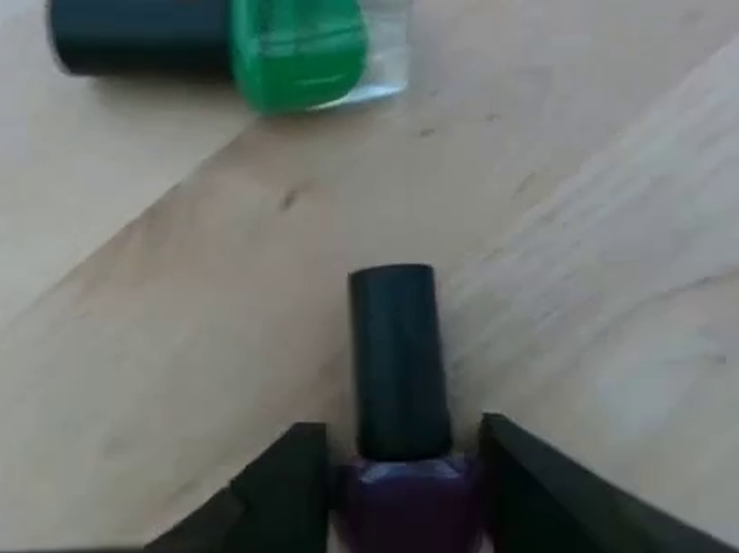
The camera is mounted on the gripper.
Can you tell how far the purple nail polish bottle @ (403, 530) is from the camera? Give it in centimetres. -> 8.2 centimetres
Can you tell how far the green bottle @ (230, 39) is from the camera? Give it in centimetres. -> 8.7 centimetres
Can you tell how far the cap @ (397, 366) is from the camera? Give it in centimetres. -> 8.6 centimetres
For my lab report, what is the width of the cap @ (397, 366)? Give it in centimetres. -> 1.3 centimetres
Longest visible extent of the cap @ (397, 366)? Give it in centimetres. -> 2.8 centimetres
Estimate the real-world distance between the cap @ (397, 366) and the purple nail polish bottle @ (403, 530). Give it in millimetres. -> 23 millimetres
